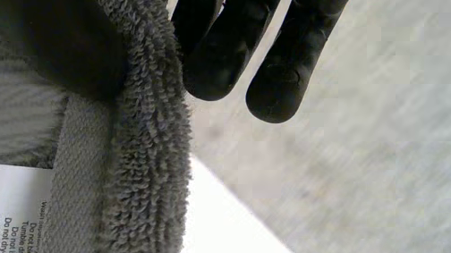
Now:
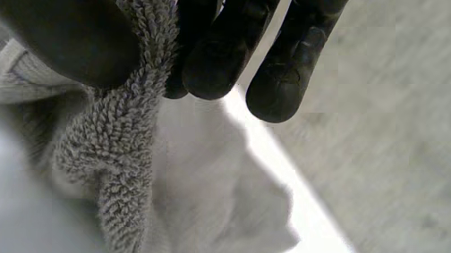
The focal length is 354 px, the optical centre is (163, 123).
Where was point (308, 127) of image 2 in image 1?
[211, 141]
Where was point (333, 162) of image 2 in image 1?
[234, 163]
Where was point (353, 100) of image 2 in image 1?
[236, 115]
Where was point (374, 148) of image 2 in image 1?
[259, 148]
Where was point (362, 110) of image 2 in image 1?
[245, 121]
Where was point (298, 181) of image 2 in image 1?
[212, 184]
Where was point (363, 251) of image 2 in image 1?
[270, 224]
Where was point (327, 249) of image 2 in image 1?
[238, 232]
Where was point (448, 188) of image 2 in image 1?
[310, 166]
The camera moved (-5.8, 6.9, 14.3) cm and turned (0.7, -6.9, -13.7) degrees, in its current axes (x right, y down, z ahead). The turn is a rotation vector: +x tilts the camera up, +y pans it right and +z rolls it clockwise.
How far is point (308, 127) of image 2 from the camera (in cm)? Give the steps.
In image 1: (211, 141)
Lens distortion: small
Without the rotation = (211, 141) rotated by (-0.7, 6.9, 13.7) degrees = (249, 162)
Shift in x = 249 − 308 = -59 px
Pixels from centre = 249 − 163 = 86 px
Depth = (focal length × move right − pixels from centre × move ahead) ÷ shift = (354 × (-5.8) − 86 × 14.3) ÷ (-59) = (-2053.2 − 1229.8) ÷ (-59) = -3283 ÷ (-59) = 55.6 cm
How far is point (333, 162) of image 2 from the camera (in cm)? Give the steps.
In image 1: (234, 163)
Lens distortion: small
Without the rotation = (234, 163) rotated by (-0.7, 6.9, 13.7) degrees = (267, 190)
Shift in x = 267 − 333 = -66 px
Pixels from centre = 267 − 163 = 104 px
Depth = (focal length × move right − pixels from centre × move ahead) ÷ shift = (354 × (-5.8) − 104 × 14.3) ÷ (-66) = (-2053.2 − 1487.2) ÷ (-66) = -3540.4 ÷ (-66) = 53.6 cm
